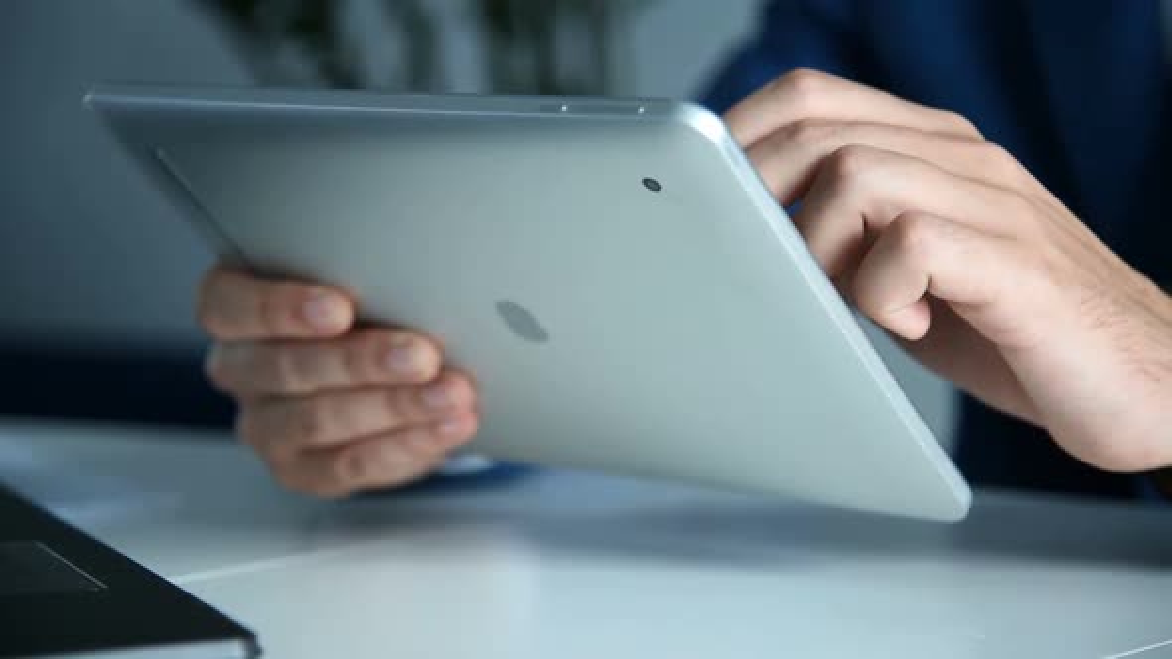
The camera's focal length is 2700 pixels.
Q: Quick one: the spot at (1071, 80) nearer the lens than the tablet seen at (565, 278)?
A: nope
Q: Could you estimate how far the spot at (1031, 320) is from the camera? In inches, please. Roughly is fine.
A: approximately 27 in
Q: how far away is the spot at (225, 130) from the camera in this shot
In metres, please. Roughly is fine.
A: approximately 0.72 m
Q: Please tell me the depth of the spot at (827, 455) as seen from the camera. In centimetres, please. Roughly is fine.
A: approximately 70 cm
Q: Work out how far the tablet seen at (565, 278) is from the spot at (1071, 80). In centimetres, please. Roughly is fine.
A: approximately 33 cm
